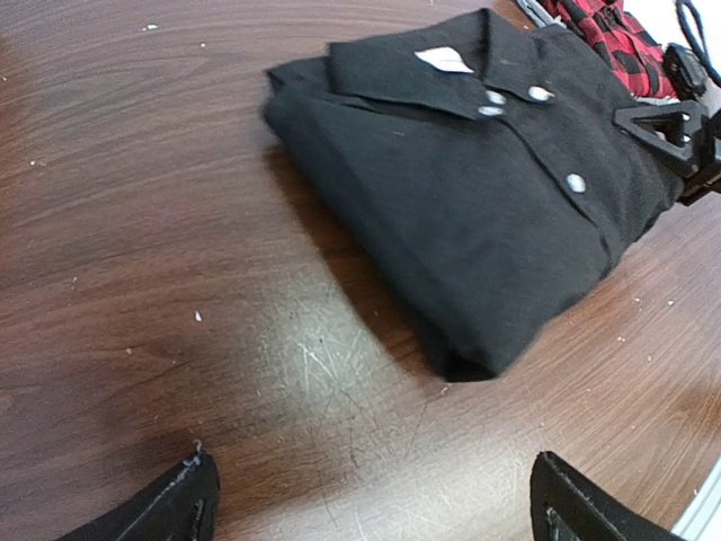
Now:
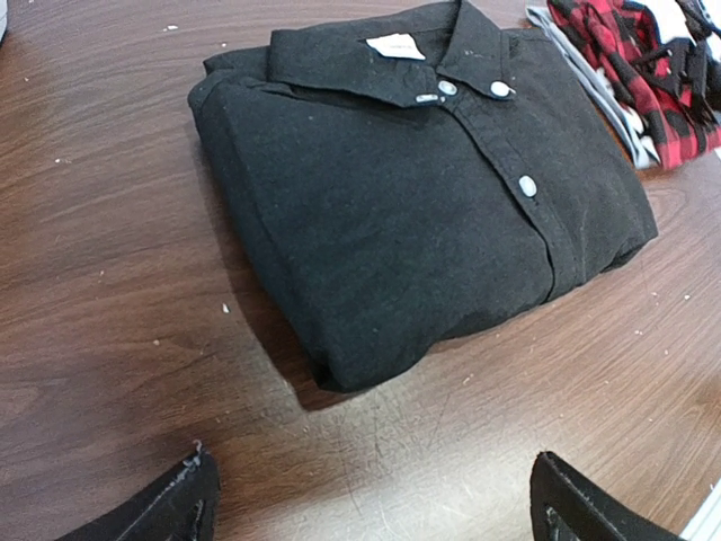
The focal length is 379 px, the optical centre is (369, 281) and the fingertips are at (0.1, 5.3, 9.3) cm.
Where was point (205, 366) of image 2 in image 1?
[177, 376]
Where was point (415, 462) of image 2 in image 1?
[391, 473]
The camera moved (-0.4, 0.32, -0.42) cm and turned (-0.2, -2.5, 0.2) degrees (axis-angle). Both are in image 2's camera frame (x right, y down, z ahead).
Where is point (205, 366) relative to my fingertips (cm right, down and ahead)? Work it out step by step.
In image 1: (177, 376)
Lens distortion: too large to triangulate
Estimated depth ≈ 16.3 cm
Right of the camera ≈ -7.7 cm
Down from the camera ≈ 4.0 cm
Offset = (right, down, depth) - fingertips = (-7.7, 4.0, 16.3) - (0.1, 5.3, 9.3) = (-7.8, -1.3, 7.0) cm
Between the fingers? no
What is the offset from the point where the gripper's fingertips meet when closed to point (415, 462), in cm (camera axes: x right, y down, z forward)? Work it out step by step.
In image 1: (391, 473)
Lens distortion: too large to triangulate
Estimated depth ≈ 17.2 cm
Right of the camera ≈ 2.2 cm
Down from the camera ≈ 8.9 cm
Offset = (right, down, depth) - fingertips = (2.2, 8.9, 17.2) - (0.1, 5.3, 9.3) = (2.1, 3.6, 7.9) cm
Between the fingers? no
